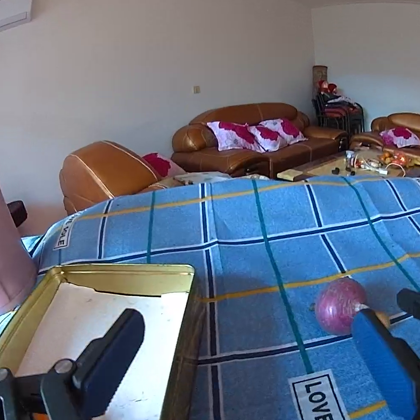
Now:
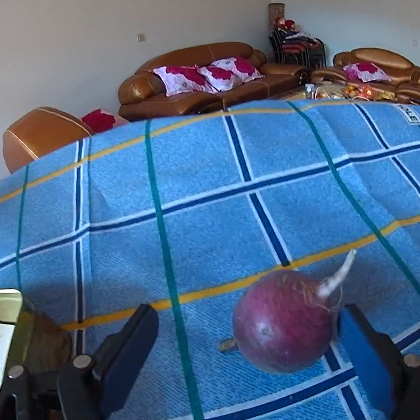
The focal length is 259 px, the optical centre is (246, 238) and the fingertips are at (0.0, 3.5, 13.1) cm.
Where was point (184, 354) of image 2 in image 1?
[289, 313]
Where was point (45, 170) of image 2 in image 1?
[172, 199]
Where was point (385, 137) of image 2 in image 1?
[405, 203]
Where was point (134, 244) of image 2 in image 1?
[251, 255]
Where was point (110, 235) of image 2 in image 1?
[232, 248]
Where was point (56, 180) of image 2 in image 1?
[183, 207]
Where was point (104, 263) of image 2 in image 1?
[230, 263]
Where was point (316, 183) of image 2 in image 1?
[359, 231]
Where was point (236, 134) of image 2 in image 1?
[313, 197]
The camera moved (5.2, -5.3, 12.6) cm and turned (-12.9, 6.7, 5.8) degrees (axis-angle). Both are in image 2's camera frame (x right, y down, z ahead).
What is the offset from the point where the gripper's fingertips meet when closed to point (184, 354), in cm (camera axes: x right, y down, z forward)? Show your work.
Same point in image 1: (289, 313)
Lens distortion: noticeable, but triangulation still works here
Without the rotation = (289, 313) rotated by (12.9, -6.7, -5.8) degrees = (261, 249)
Shift in y = 249 - 354 = -105 px
Pixels from centre = 249 - 238 = 11 px
Depth = (focal length * move down - pixels from centre * move ahead) / shift = (259 * (-5.3) - 11 * 12.6) / (-105) = (-1372.7 - 138.6) / (-105) = -1511.3 / (-105) = 14.4 cm
Right of the camera ~ -3.8 cm
Down from the camera ~ 7.1 cm
From the fingertips = (right, down, depth) - fingertips = (-3.8, 7.1, 14.4) - (0.0, 3.5, 13.1) = (-3.8, 3.6, 1.3) cm
Between the fingers? no
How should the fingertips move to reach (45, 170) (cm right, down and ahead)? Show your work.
Same point in image 1: (172, 199)
Lens distortion: too large to triangulate
Depth by eye ~ 20.7 cm
Right of the camera ~ -21.3 cm
Down from the camera ~ -7.2 cm
From the fingertips = (right, down, depth) - fingertips = (-21.3, -7.2, 20.7) - (0.0, 3.5, 13.1) = (-21.3, -10.7, 7.6) cm
Between the fingers? no
